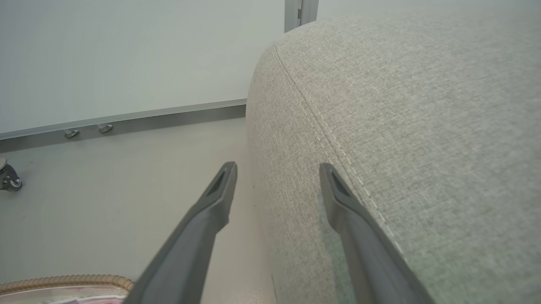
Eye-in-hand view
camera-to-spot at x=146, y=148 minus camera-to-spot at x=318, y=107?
by 43.3 cm
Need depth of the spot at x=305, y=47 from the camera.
That's 20.0 cm.
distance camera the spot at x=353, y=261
It's roughly 6.7 cm from the lens.
